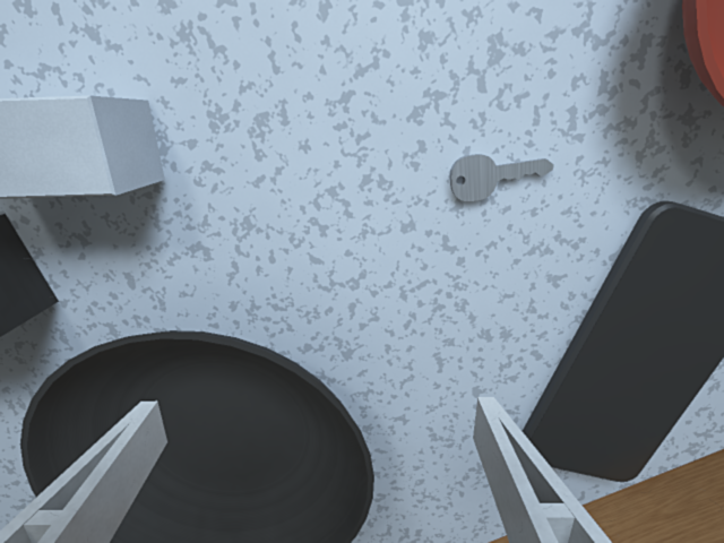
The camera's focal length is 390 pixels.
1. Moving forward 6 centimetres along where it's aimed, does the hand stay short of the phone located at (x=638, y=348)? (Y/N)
Y.
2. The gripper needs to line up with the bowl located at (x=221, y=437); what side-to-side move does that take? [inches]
2.7 inches to the left.
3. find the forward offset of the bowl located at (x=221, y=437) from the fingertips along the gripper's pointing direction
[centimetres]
10.0 centimetres.
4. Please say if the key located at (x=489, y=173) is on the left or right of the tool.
Right.
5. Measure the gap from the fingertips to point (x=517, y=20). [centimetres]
15.9 centimetres.
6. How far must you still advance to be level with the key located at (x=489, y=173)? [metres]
0.099 metres.
